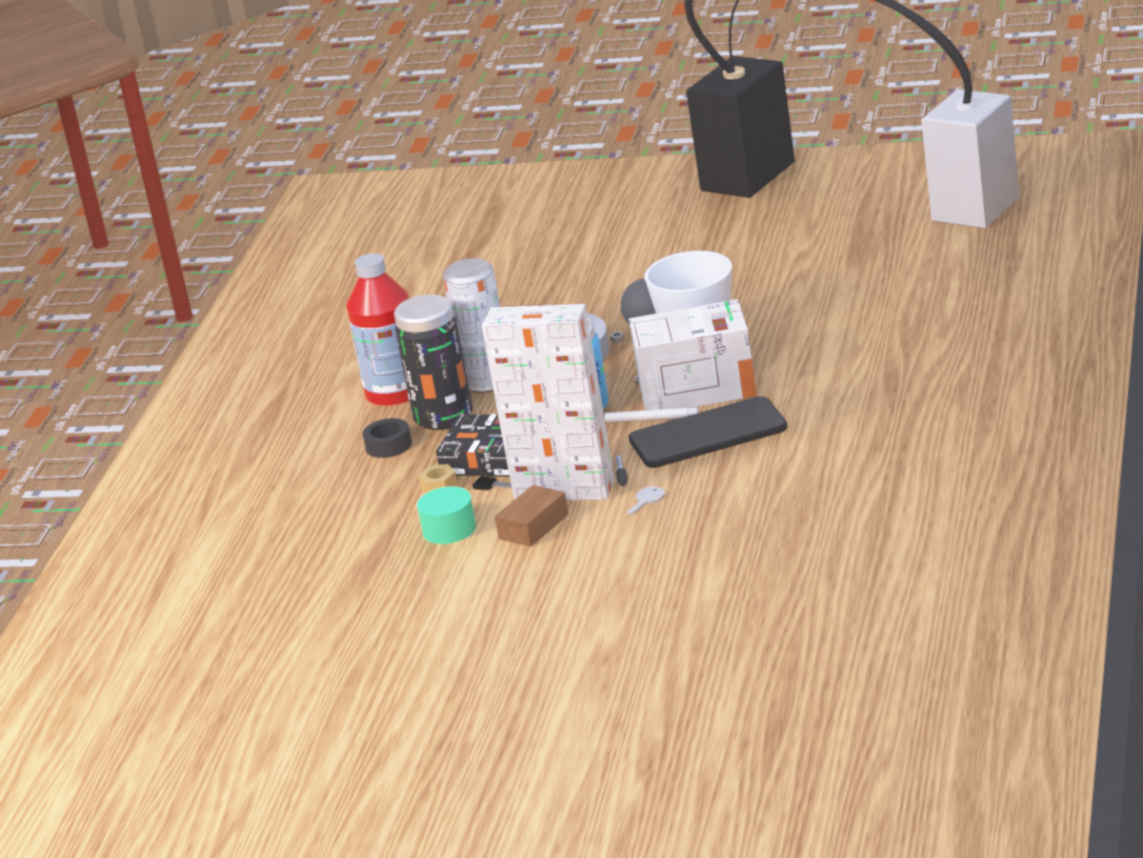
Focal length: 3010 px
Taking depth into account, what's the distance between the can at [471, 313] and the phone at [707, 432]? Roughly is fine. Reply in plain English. About 0.3 m.
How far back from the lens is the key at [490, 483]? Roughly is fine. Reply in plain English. The key at [490, 483] sits about 3.0 m away.
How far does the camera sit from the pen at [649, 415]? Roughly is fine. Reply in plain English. Roughly 3.0 m.
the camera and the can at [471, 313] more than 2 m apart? yes
